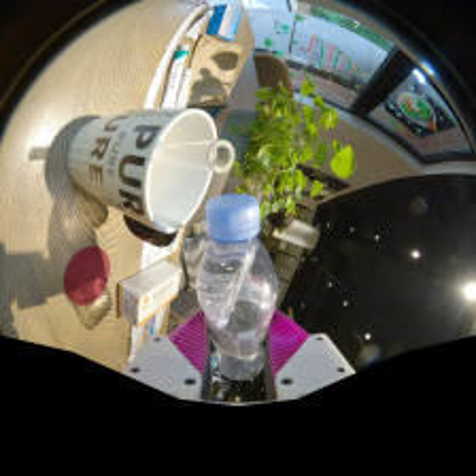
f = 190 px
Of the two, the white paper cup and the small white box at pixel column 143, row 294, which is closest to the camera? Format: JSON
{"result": "white paper cup"}
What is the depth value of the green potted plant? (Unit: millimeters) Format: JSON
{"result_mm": 270}
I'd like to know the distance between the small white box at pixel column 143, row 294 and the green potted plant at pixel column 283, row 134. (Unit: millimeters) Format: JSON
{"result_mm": 347}
